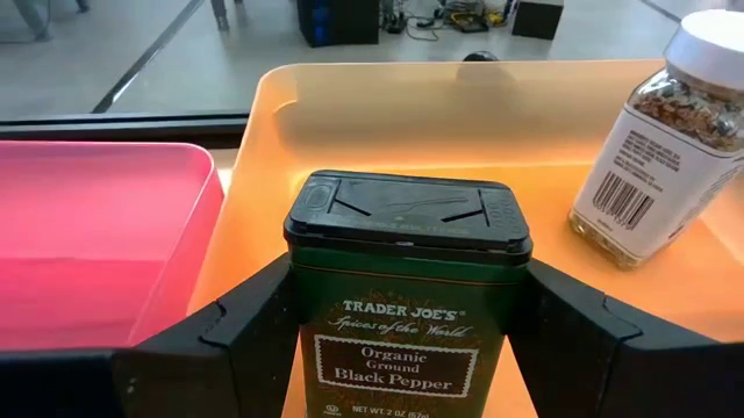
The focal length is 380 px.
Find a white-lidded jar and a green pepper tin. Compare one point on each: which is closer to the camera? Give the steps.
White-lidded jar: at (670, 160), depth ≈ 15.2 cm
Green pepper tin: at (412, 244), depth ≈ 8.1 cm
Depths: 8.1 < 15.2
Closer to the camera: green pepper tin
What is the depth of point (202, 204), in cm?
13.3
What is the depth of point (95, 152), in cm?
15.8
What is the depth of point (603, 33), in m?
2.676
